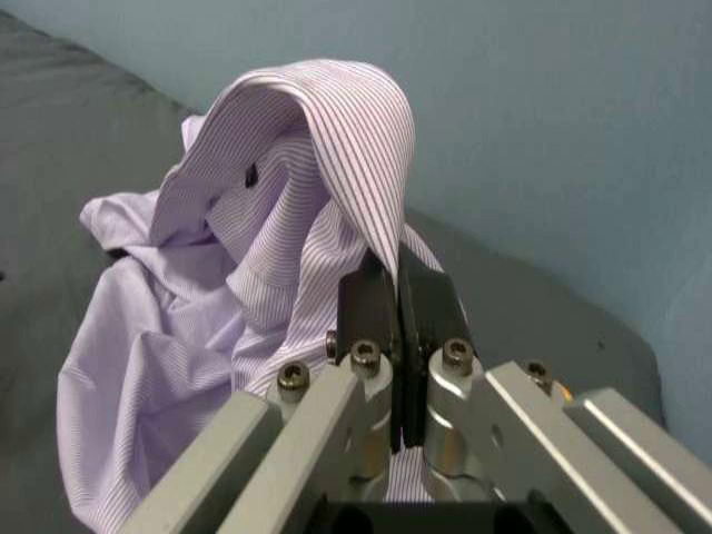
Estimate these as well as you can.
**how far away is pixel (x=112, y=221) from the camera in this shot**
Approximately 43.4 cm.

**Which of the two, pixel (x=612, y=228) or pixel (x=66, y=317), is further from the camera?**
Pixel (x=612, y=228).

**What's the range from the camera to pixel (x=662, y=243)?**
Approximately 47.3 cm.

